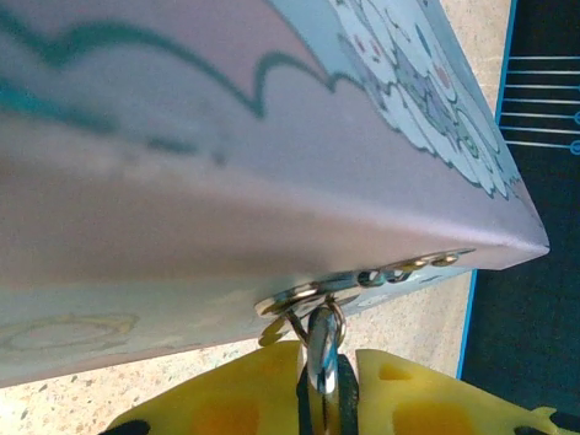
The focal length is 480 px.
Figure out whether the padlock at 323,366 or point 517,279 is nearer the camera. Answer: the padlock at 323,366
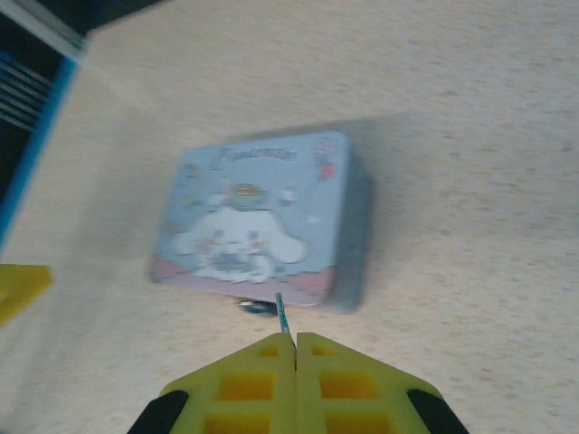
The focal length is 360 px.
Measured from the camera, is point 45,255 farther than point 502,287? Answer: yes
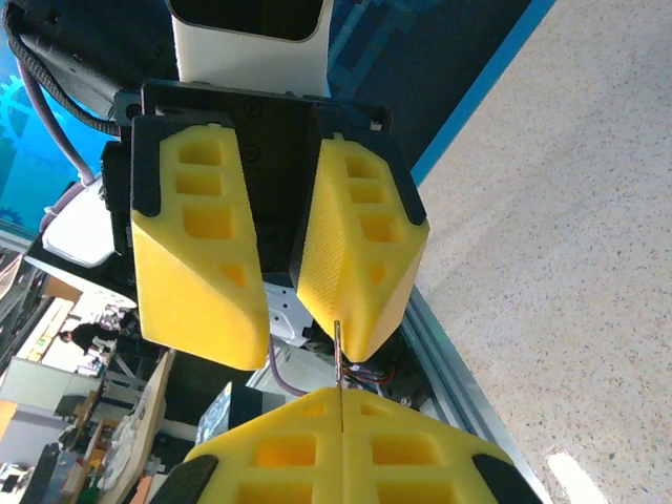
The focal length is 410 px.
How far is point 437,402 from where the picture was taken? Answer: 19.1 in
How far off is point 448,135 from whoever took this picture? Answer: 28.9 in
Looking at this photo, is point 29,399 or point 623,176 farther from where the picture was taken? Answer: point 29,399
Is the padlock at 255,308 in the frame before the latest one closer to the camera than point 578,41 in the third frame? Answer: yes
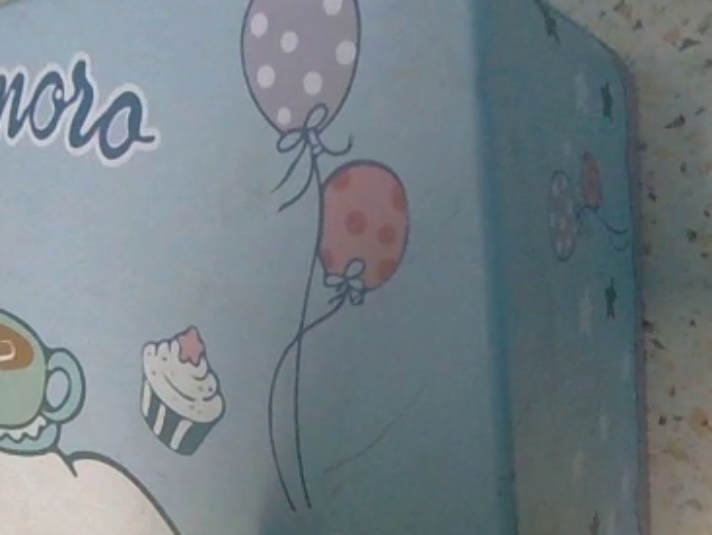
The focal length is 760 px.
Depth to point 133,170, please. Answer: 3.7 in
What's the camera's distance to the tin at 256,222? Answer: 3.3 in
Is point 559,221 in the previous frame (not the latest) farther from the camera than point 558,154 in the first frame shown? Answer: no
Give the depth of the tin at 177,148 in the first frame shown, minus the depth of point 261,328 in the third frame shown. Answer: -1.7 in
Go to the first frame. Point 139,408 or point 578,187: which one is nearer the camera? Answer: point 139,408
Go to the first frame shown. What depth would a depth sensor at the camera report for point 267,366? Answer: 3.2 in
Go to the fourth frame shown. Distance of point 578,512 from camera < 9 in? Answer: yes
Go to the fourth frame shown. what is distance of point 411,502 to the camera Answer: 3.1 in
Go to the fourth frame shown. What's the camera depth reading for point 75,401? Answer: 4.1 in
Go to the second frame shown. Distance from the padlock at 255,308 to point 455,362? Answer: 6.1 in
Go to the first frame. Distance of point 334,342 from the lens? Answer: 2.8 in
